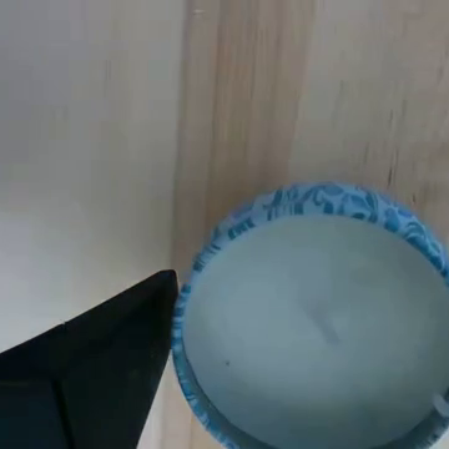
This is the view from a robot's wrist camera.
### Please report the left/right offset of the small blue-patterned bowl at pixel column 319, row 313 from the gripper. In mm, please. A rough figure will do. Use signs: + is right.
-3

